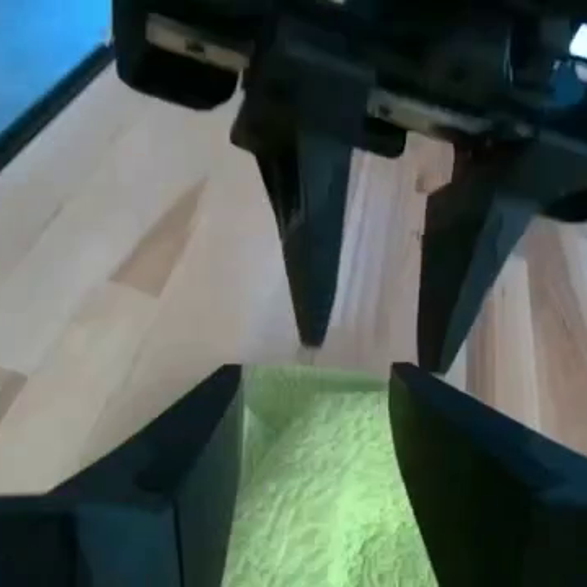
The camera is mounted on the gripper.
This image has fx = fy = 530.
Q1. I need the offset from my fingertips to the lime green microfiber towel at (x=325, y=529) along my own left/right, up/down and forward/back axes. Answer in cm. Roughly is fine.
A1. right: 1, then down: 12, then forward: 8

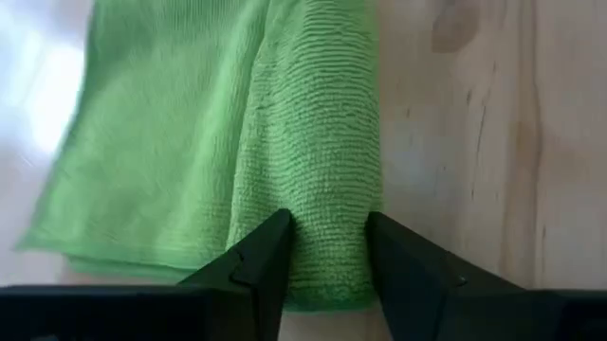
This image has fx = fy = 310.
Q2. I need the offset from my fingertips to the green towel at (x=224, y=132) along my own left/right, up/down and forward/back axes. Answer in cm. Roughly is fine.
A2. left: 4, then up: 3, then forward: 2

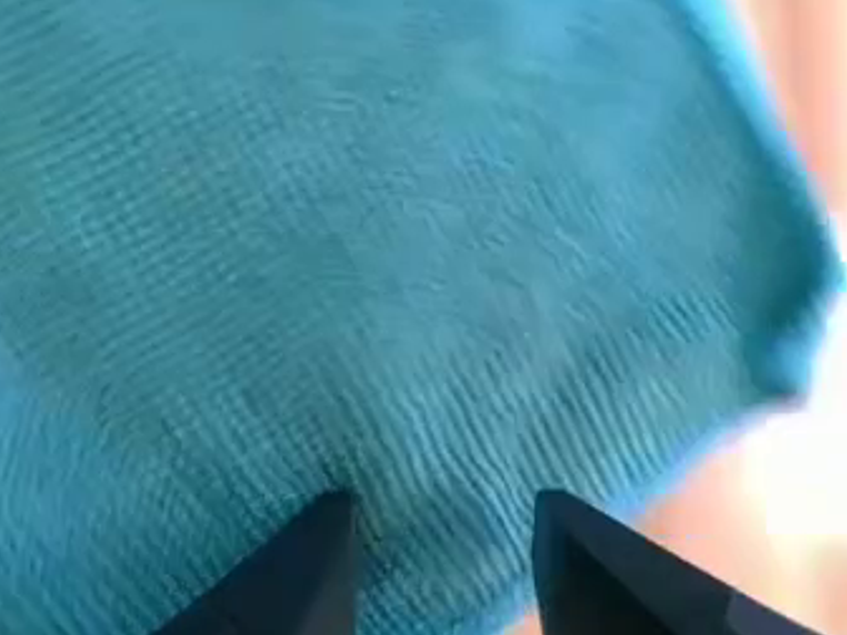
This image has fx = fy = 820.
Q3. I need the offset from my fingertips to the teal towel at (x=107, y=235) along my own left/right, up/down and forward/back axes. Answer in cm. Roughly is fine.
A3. left: 4, then up: 4, then forward: 0

